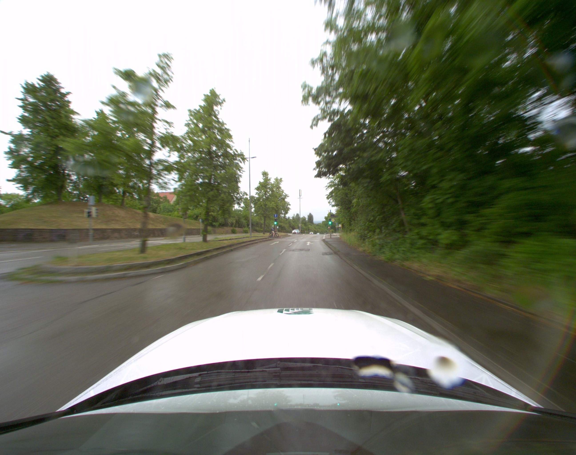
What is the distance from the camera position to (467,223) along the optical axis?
5969 mm

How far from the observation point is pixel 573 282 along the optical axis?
118 inches

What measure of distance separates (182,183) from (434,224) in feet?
44.7

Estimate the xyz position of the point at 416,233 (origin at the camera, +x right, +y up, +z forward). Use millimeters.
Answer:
(4582, -277, 7911)

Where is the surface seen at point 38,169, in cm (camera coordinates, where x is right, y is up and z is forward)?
(-2950, 655, 2503)

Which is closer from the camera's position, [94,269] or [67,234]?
[94,269]

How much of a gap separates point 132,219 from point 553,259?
3715cm

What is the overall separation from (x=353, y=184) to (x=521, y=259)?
378 inches

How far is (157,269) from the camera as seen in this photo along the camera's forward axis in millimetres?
7250

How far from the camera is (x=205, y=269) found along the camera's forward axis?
7.72m

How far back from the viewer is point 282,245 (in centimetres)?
1831

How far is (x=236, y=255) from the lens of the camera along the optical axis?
463 inches

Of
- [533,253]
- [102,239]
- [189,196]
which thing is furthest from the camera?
[102,239]

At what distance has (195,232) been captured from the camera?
129ft

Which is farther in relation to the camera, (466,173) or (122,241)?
(122,241)

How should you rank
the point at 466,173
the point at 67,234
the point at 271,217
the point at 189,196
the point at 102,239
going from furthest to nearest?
the point at 271,217 > the point at 102,239 > the point at 67,234 > the point at 189,196 > the point at 466,173

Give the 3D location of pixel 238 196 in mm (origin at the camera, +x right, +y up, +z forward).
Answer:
(-3998, 2158, 15999)

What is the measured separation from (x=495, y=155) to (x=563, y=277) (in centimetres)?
328

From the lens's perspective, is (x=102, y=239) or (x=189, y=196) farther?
(x=102, y=239)

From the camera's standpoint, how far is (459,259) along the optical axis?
5.21 meters

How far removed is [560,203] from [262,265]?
7841 millimetres

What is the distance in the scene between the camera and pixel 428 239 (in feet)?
25.7

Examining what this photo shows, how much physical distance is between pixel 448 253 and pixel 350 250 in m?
6.28
